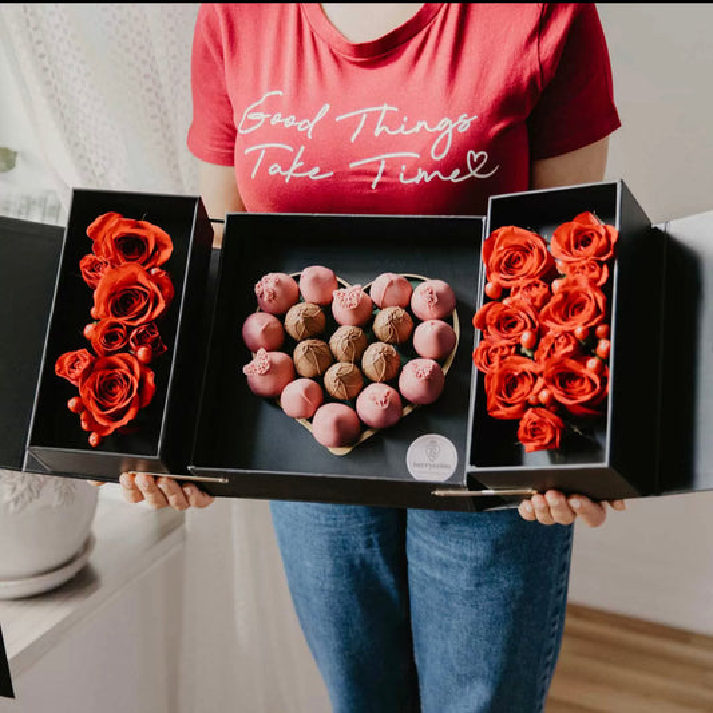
Please, the length of the rose arrangement in box at 547,327?
1. 32.9 cm
2. 19.2 cm
2
What would the black gift box at 629,359 measure tip to tip?
1. 26.4 cm
2. 15.6 cm
3. 5.5 cm
4. 9.2 cm
1
Could you tell me the width of the rose arrangement in box at 547,327?
1. 24.5 cm
2. 2.5 cm
3. 11.4 cm
4. 5.3 cm
3
How much is the width of the heart-shaped arrangement at 349,351?
1. 19.0 cm
2. 85.0 cm
3. 40.2 cm
4. 179.8 cm
1
Say how far the woman at 405,158 is from the black gift box at 629,359.
1. 27.8 cm
2. 42.6 cm
1
